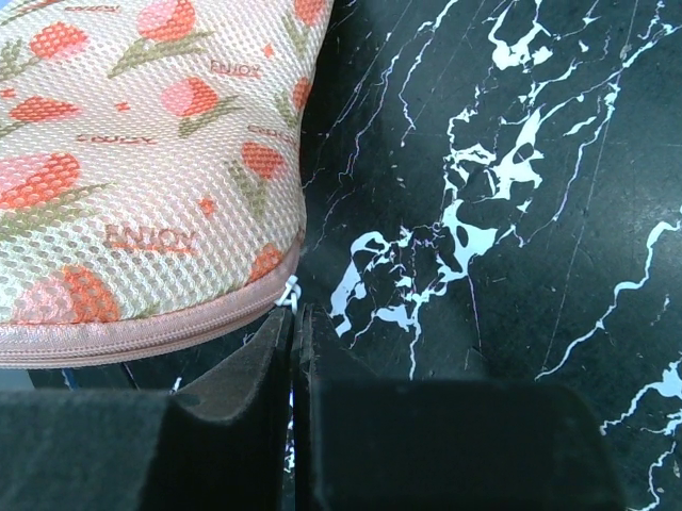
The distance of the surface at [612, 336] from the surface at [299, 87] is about 16 centimeters.
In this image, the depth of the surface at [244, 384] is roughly 8 centimeters.
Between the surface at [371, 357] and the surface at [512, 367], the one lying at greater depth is the surface at [371, 357].
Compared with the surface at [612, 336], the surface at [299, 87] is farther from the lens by 3 centimeters.
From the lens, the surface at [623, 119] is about 18 centimeters away.
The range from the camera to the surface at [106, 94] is 16 centimeters.
